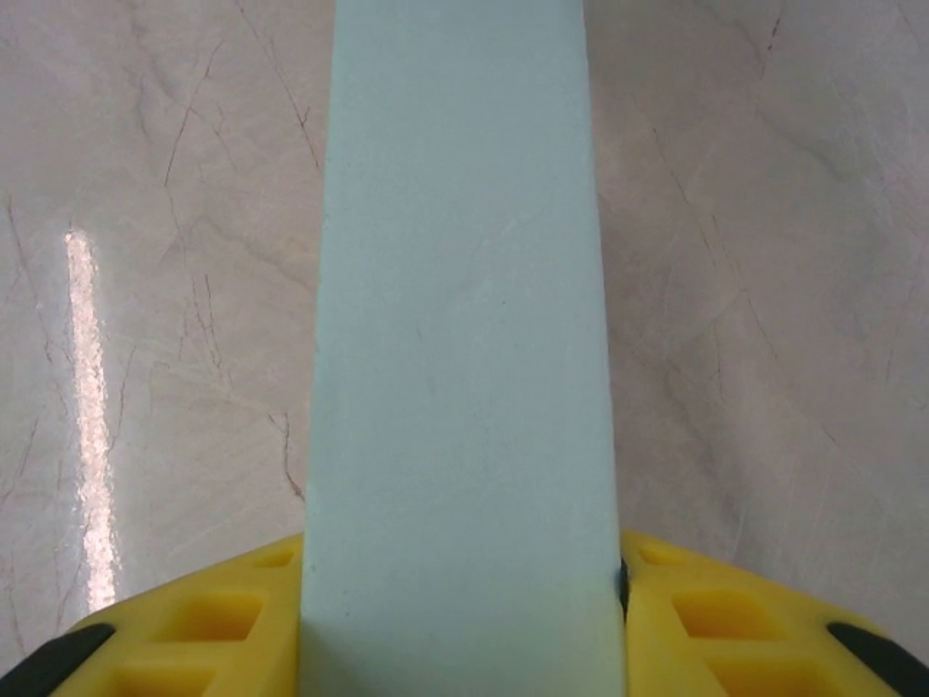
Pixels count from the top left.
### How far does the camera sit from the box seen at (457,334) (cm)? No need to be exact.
8 centimeters.

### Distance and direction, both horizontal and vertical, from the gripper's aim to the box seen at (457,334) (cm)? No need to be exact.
Left 0 centimeters, up 4 centimeters.

